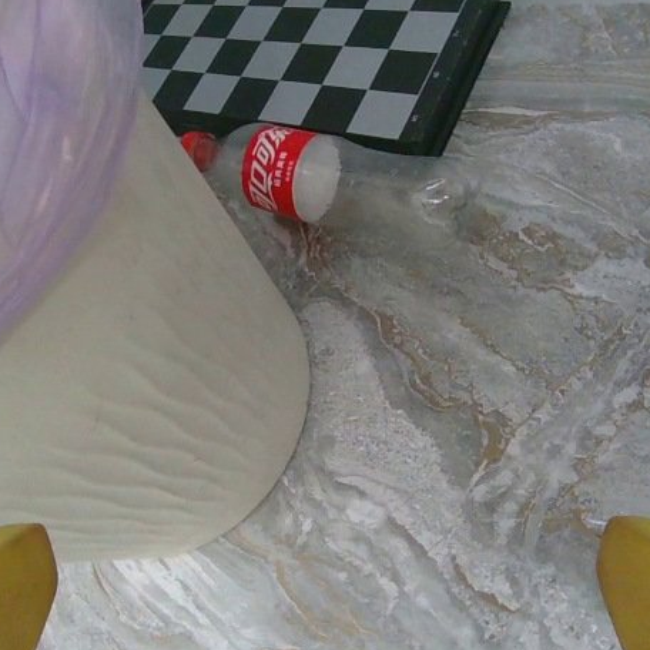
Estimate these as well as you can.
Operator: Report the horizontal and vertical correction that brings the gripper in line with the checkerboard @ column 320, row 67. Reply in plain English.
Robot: Move 0.00 m left and 0.08 m up.
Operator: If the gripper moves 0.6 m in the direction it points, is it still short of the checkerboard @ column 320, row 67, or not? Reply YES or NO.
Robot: NO
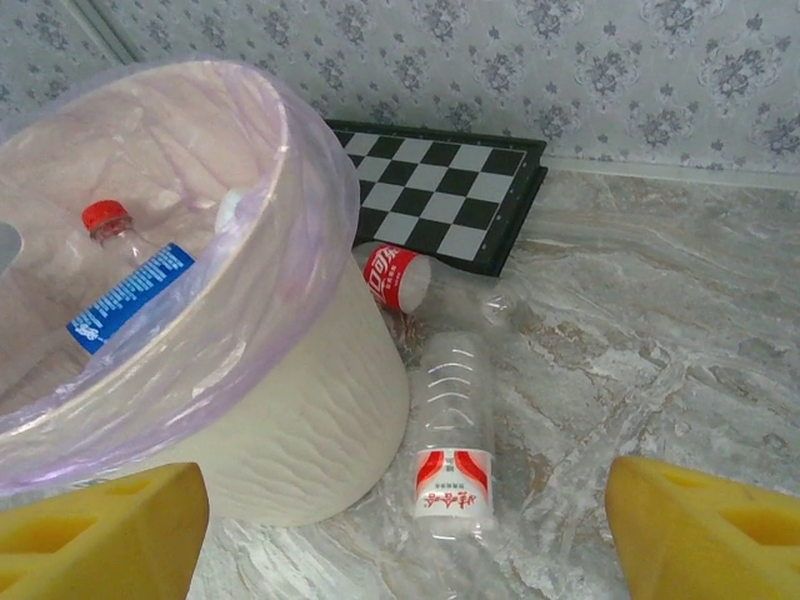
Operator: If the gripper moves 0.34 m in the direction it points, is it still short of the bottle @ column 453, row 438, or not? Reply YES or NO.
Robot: NO
